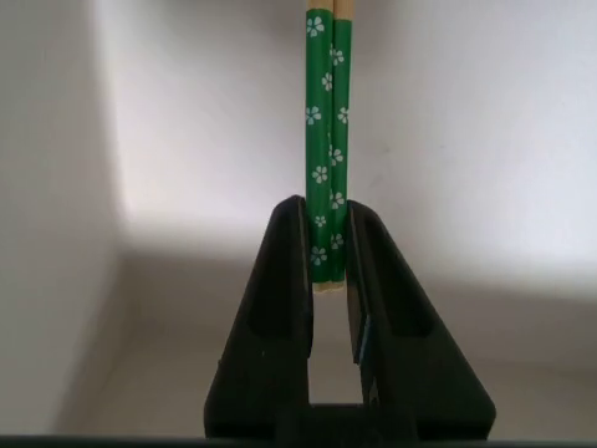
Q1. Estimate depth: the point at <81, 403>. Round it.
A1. 19 centimeters

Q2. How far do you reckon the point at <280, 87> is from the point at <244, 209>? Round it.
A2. 6 centimeters

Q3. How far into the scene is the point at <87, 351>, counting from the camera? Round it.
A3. 19 centimeters

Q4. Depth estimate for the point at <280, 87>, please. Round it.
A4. 18 centimeters

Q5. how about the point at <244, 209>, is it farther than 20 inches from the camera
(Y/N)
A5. N

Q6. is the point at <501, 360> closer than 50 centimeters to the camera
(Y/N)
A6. Y

